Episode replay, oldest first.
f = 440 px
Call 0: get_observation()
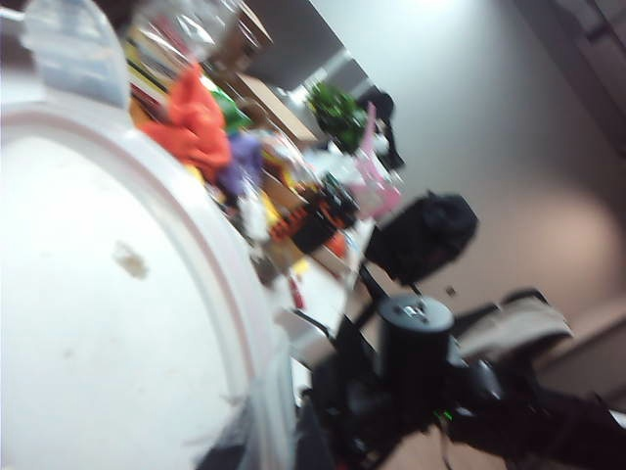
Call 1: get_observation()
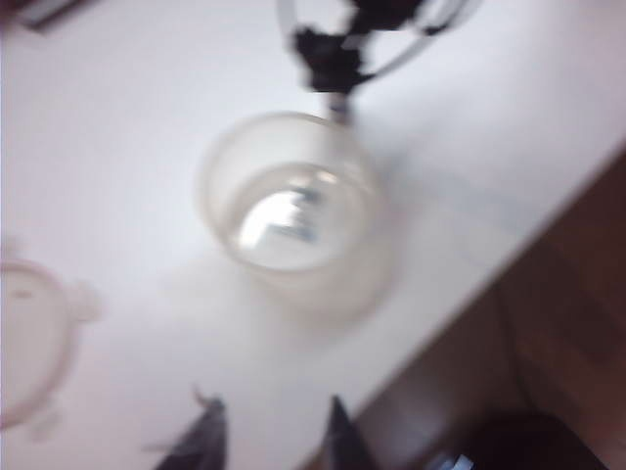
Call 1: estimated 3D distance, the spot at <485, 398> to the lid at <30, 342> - 3 feet
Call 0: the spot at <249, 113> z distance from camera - 3 feet
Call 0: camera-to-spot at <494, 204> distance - 14 feet
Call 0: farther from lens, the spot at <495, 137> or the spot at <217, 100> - the spot at <495, 137>
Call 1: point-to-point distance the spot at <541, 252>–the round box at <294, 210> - 3 feet
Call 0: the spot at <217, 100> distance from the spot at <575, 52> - 13 feet
